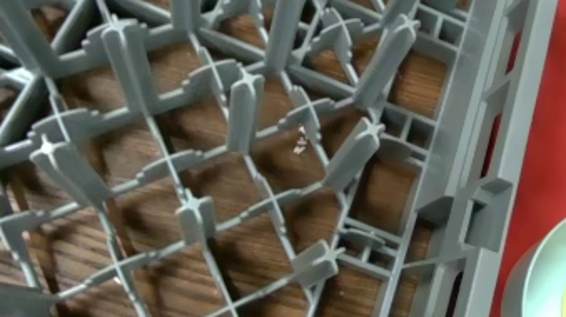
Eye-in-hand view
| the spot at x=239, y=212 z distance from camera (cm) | 28.8 |
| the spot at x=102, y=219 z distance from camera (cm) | 26.4 |
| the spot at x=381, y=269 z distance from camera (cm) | 27.2 |
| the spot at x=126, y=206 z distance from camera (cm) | 28.6 |
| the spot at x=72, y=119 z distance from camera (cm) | 26.4 |
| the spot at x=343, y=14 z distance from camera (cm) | 31.9 |
